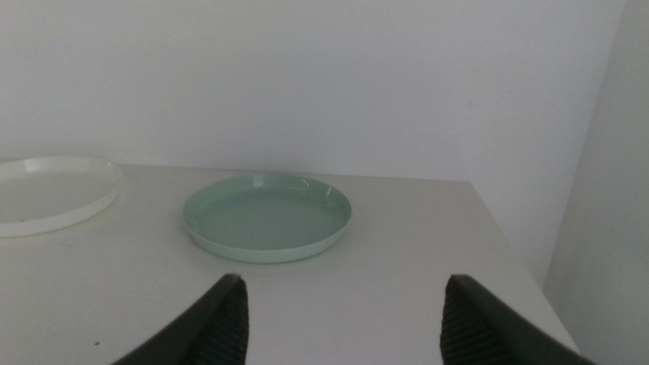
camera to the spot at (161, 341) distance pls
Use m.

0.082 meters

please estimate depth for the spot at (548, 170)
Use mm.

637 millimeters

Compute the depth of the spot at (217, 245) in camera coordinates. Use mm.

442 millimeters

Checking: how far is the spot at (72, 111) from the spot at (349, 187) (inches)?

15.6 inches

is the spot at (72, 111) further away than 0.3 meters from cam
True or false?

True

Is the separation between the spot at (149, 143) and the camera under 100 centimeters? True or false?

True

